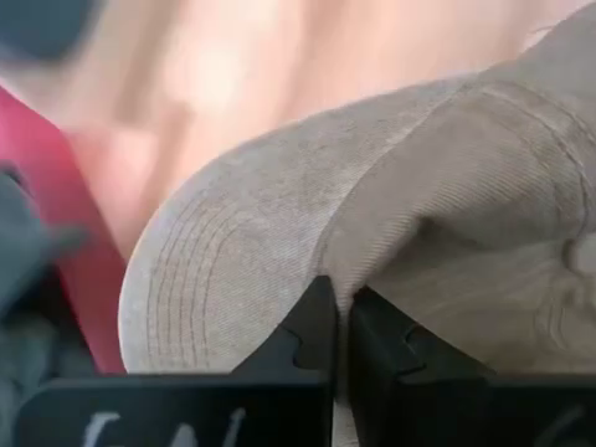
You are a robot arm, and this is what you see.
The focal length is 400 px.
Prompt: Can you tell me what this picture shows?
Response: A close-up from a gripper's camera shows a tan, ribbed-fabric cap between dark gripper jaws, with a blurry pinkish surface and something red and some dark grey shapes at the left.

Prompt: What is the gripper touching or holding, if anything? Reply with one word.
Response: Cap

Prompt: Compare the depth of the point at x=359, y=121 and the point at x=138, y=183. Which is farther?
Response: Of the point at x=359, y=121 and the point at x=138, y=183, the camera is farther from the point at x=138, y=183.

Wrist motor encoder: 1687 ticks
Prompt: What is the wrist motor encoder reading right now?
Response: The wrist motor encoder reads 1687 ticks.

Prompt: i need the depth for the point at x=566, y=66
A rough figure will do.
Response: From the lens, the point at x=566, y=66 is about 0.11 m away.

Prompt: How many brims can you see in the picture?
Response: There is one brim.

Prompt: Quick one: the spot at x=329, y=266 or the point at x=11, y=130, which is farther out from the camera?
Response: Of the point at x=11, y=130 and the spot at x=329, y=266, the camera is farther from the point at x=11, y=130.

Prompt: Which is nearest the camera out of the point at x=380, y=46 and the point at x=65, y=311?
Response: From the camera's viewpoint, the closer of the point at x=380, y=46 and the point at x=65, y=311 is the point at x=65, y=311.

